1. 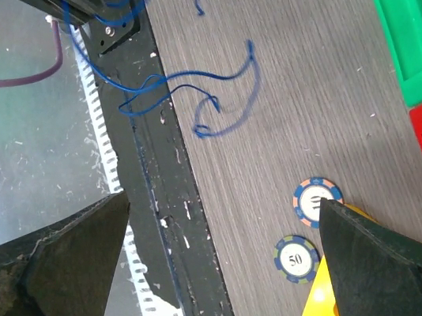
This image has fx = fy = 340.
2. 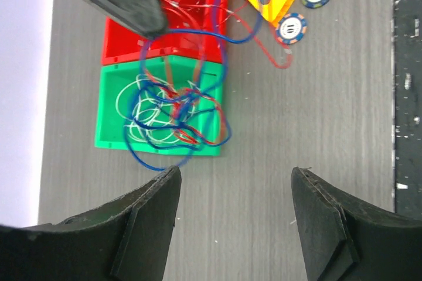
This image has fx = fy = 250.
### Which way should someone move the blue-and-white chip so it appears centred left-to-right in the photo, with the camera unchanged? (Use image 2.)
Left

